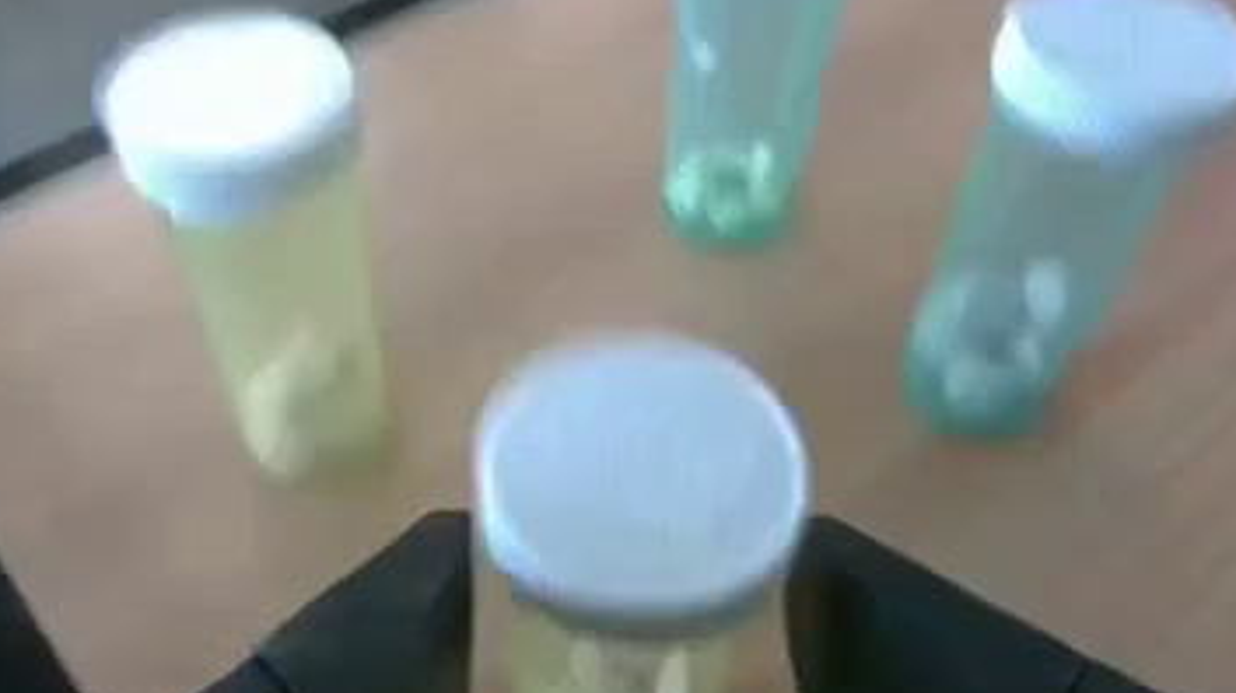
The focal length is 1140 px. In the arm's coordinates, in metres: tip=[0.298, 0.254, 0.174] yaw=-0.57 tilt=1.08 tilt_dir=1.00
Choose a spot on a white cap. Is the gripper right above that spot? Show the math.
White cap: at (639, 575)
Going straight down, the gripper lands at: (651, 571)
Error right in the picture ≈ -0.003 m
Error up in the picture ≈ -0.012 m
Picture right, in the arm's axes = (cos(yaw), sin(yaw)) = (cos(-0.57), sin(-0.57)) = (0.842, -0.540)
Picture up, in the arm's axes = (-sin(yaw), cos(yaw)) = (0.540, 0.842)
Move = error right × picture right + error up × picture up = -0.003 × (0.842, -0.540) + (-0.012) × (0.540, 0.842) = (-0.009, -0.008) m
New position = tip + move = (0.298, 0.254) + (-0.009, -0.008) = (0.289, 0.246) m
Length of the move = √((-0.009)² + (-0.008)²) = 0.012 m
Lined up (within 0.02 m)? 0.012 < 0.02, so yes
